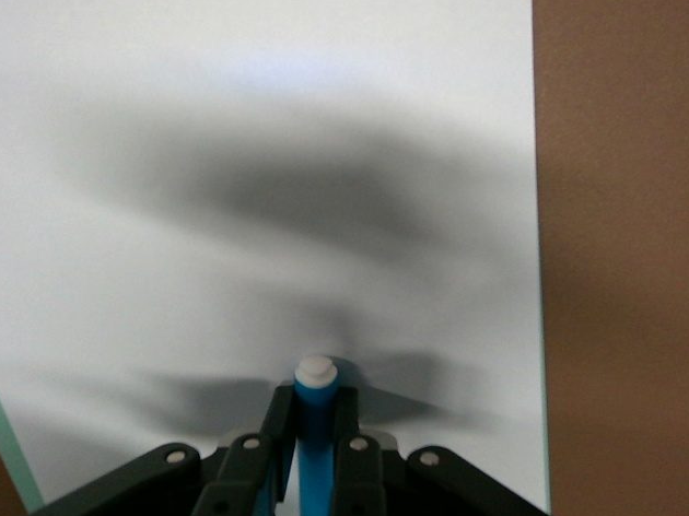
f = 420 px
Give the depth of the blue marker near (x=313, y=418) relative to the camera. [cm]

About 14.8 centimeters

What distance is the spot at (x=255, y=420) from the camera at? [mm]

About 168 millimeters

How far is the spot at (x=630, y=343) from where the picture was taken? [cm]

About 15.7 centimeters

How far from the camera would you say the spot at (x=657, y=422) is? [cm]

About 16.6 centimeters

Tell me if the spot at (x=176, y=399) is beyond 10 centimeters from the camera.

Yes

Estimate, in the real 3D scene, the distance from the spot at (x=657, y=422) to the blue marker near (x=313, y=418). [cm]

About 13.8 centimeters

